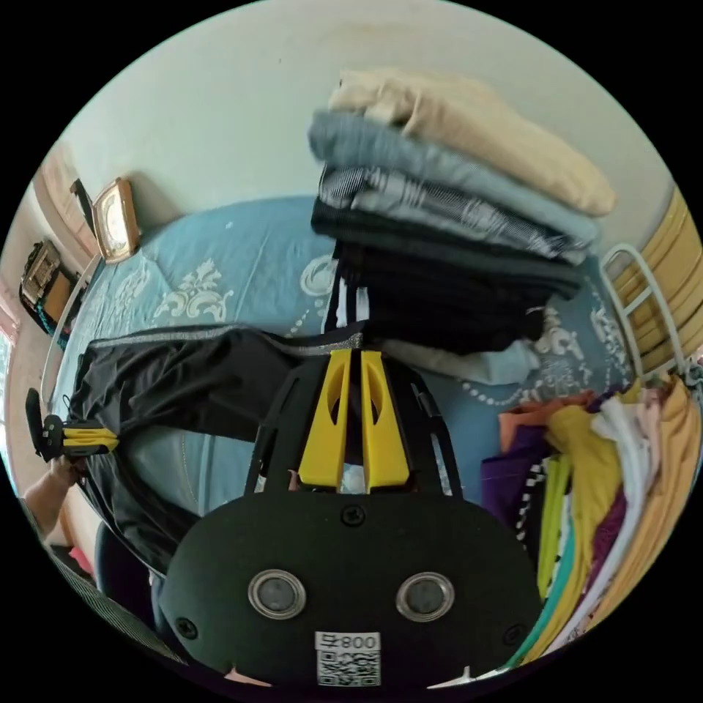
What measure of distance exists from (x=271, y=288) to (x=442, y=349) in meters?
0.34

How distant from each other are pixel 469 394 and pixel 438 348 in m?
0.09

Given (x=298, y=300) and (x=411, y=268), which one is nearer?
(x=411, y=268)

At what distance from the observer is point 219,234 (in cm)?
46.1

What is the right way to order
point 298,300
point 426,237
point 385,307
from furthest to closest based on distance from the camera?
point 298,300
point 385,307
point 426,237

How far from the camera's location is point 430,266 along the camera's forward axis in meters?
0.21

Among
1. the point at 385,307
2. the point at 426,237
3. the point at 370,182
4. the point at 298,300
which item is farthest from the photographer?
the point at 298,300

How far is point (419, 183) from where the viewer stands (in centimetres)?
12.6

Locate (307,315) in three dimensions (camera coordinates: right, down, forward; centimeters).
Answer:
(-8.2, -7.3, 35.5)

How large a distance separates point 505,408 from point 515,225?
27.6 cm

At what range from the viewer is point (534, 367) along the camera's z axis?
0.853 feet

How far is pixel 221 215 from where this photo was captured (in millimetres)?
500

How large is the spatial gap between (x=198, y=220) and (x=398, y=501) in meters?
0.90

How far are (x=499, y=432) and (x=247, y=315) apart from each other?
49.1cm

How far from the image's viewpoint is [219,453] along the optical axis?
0.871 feet

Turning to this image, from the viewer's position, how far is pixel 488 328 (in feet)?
0.83

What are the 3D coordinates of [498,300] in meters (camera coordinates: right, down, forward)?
(0.202, -0.079, 0.239)

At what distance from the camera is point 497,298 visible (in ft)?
0.78

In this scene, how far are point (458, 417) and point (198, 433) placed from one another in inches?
16.72

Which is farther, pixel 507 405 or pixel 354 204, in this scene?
pixel 507 405

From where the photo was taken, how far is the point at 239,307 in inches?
14.46

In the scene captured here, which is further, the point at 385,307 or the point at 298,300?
the point at 298,300

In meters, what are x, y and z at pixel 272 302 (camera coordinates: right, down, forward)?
(-0.154, -0.104, 0.368)
